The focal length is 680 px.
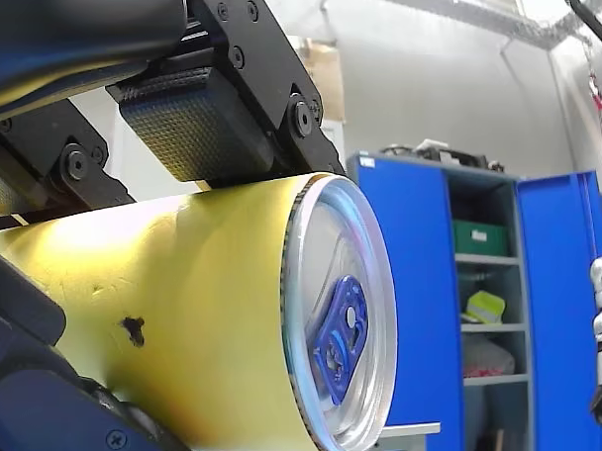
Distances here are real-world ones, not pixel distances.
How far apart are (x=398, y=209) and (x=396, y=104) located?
876mm

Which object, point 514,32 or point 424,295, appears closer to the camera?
point 424,295

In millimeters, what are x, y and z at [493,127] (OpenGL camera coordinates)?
(1065, 548, -3508)

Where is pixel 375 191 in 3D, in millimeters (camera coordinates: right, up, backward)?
(288, 132, -2587)

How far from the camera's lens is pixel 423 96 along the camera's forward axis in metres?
3.373

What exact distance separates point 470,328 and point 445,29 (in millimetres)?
1809

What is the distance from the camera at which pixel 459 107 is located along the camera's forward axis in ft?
11.318

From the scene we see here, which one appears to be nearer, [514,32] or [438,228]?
[438,228]

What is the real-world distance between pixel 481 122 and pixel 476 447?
5.643ft

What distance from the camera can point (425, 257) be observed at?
8.460 feet

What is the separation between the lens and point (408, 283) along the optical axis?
2519 millimetres

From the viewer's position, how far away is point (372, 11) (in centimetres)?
344.5

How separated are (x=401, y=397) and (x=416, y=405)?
0.070m

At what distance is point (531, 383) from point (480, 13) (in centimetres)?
216.9

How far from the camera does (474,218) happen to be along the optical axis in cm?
308.8

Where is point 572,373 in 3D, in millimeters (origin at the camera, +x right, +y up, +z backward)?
(1135, -591, -2479)

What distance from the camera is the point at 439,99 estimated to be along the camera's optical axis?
3407 millimetres

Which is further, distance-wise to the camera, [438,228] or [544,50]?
[544,50]

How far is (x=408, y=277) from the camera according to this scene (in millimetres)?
2527

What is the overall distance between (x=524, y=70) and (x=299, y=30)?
1.502m

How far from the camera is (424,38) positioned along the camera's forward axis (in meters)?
3.528
